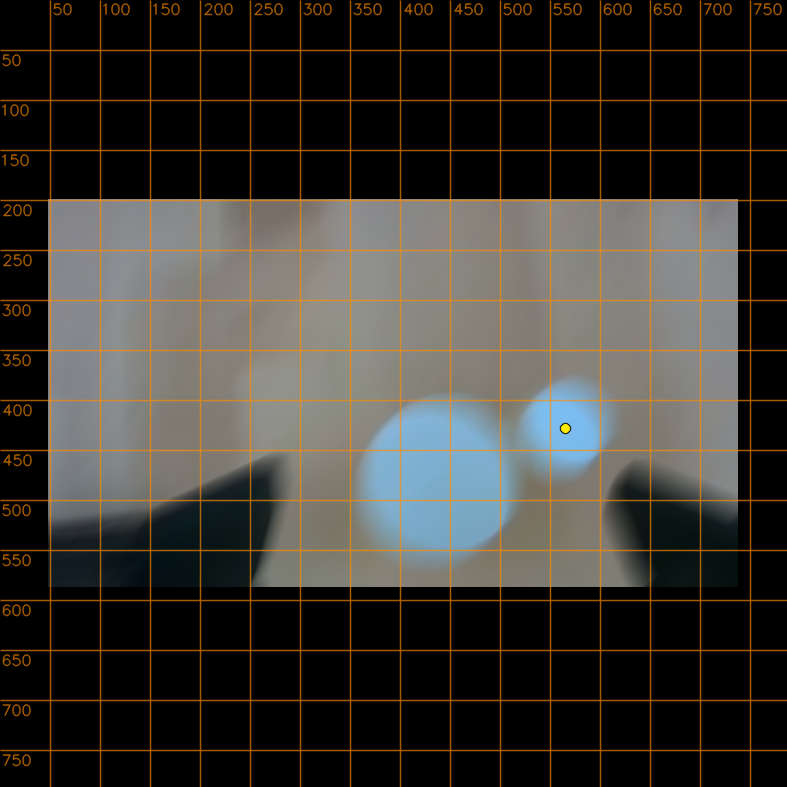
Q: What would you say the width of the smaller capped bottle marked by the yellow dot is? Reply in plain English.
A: About 2.6 cm across.
